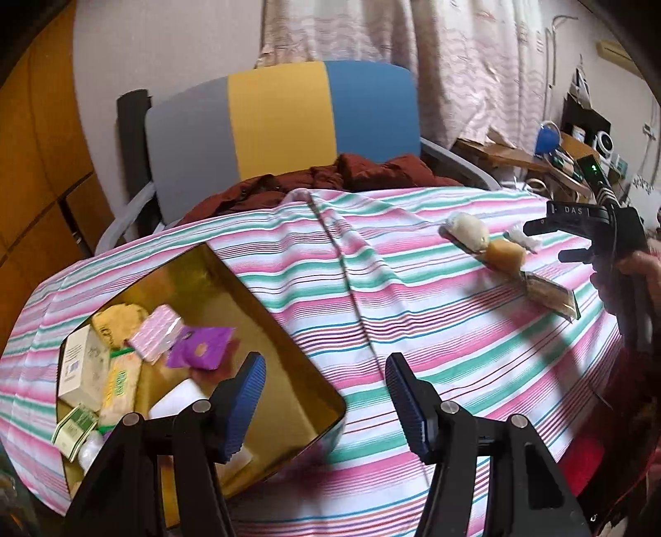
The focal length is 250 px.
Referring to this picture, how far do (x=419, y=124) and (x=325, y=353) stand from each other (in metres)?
1.074

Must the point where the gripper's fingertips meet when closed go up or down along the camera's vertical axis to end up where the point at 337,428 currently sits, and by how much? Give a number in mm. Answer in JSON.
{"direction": "down", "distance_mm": 54}

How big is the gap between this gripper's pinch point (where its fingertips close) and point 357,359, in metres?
0.102

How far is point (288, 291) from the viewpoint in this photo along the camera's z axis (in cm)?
29.1

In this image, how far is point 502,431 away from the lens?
0.061m

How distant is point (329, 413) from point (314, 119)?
2.944 feet

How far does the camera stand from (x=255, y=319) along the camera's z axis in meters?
0.258

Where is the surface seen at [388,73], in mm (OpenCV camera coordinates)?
(243, -828, 722)

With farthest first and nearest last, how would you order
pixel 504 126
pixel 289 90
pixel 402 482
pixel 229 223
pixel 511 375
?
pixel 504 126 > pixel 289 90 > pixel 229 223 > pixel 511 375 > pixel 402 482

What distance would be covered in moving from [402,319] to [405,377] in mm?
166

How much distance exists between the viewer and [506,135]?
35.94 inches

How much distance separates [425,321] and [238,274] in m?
0.231

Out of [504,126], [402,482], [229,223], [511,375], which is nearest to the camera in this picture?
[402,482]

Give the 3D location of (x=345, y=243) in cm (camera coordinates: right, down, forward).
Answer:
(2.6, -5.8, 34.3)

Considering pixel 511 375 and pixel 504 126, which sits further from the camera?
pixel 504 126

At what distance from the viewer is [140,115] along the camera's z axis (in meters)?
0.662

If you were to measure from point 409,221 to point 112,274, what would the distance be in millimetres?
544

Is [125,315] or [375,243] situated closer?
[125,315]

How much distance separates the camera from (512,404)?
0.558 feet

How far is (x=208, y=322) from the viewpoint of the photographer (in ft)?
0.861

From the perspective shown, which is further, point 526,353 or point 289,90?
point 289,90

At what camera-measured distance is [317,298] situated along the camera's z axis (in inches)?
10.97

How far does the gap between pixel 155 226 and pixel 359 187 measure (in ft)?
2.822

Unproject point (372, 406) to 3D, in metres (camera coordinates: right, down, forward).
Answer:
(0.037, 0.097, 0.189)

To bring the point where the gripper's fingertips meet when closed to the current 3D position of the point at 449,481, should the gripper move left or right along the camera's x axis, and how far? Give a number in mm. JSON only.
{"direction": "right", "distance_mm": 30}

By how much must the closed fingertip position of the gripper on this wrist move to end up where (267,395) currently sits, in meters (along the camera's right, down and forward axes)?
(-0.051, 0.059, 0.071)

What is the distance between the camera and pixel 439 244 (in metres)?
0.344
